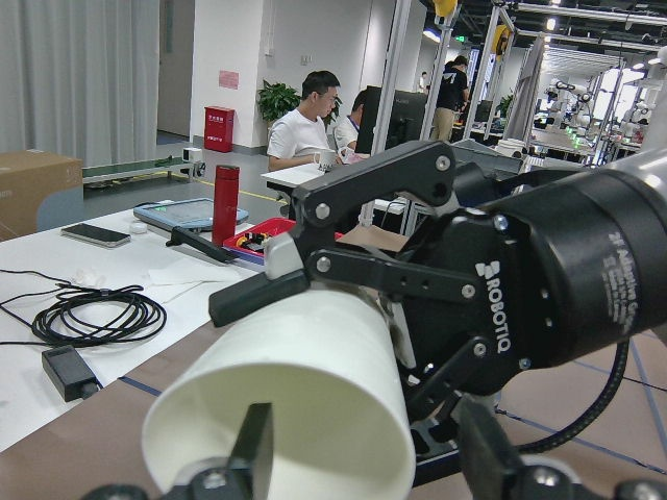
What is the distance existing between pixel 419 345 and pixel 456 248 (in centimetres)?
4.1

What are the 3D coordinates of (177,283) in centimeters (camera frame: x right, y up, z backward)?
(-35.9, -7.2, -109.5)

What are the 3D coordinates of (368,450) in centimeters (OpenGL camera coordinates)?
(1.2, -7.2, -17.4)

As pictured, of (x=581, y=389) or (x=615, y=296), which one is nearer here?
(x=615, y=296)

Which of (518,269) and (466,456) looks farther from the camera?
(518,269)

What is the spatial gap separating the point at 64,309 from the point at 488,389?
907 mm

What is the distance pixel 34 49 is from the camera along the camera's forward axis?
132.30 inches

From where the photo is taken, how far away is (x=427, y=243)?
192mm

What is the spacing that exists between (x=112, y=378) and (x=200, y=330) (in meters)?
0.153

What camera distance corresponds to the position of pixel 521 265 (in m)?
0.192

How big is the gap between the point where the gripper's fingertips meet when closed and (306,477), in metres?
0.044

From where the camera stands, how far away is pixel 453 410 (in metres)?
0.211

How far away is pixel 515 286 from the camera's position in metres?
0.196

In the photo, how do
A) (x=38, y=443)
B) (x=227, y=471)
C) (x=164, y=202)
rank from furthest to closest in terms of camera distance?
(x=164, y=202)
(x=38, y=443)
(x=227, y=471)

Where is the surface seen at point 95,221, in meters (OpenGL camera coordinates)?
(-0.682, 0.087, -1.369)

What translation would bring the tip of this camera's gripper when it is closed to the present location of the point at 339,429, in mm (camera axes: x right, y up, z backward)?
(-11, -12, -27)

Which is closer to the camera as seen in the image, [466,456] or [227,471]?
[227,471]

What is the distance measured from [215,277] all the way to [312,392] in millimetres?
1002

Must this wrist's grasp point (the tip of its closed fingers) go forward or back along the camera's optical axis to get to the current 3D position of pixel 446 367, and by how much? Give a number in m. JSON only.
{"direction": "forward", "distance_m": 0.031}

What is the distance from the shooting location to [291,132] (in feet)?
8.996

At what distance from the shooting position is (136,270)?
1125mm

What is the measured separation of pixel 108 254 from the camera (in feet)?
3.884

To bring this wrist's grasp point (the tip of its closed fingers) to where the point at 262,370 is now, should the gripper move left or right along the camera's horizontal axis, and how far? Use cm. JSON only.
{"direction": "left", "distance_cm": 3.9}

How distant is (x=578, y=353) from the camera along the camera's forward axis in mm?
187

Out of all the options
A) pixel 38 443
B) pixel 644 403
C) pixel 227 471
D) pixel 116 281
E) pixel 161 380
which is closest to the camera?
pixel 227 471

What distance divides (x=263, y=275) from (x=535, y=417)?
664mm

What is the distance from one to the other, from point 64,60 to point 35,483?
3898 millimetres
